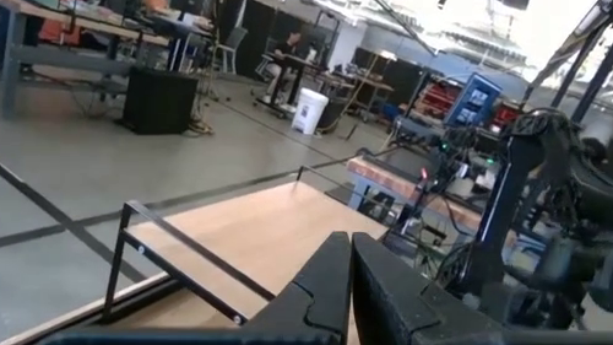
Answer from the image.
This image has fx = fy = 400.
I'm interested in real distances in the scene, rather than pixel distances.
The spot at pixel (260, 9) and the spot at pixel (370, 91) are 1.82 m apart.
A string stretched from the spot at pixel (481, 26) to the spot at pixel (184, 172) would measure 3.72 m.
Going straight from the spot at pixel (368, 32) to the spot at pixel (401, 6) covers 0.49 m.
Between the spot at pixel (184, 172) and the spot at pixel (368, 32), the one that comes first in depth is the spot at pixel (184, 172).
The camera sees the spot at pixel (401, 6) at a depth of 4.85 m.
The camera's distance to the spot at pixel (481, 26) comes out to 4.58 m.
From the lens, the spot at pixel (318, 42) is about 5.19 m away.
